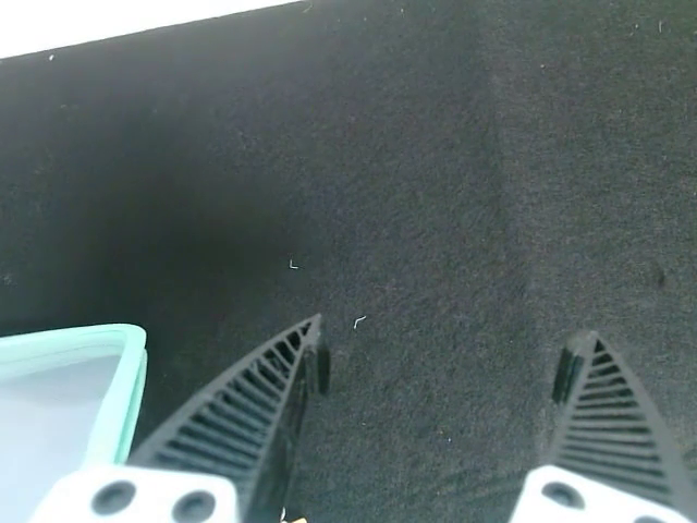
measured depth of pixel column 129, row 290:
312 millimeters
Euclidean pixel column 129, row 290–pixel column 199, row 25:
188 millimeters
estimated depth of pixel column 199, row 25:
346 millimeters
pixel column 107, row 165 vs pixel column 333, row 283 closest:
Pixel column 333, row 283
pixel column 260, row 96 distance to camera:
326 millimeters
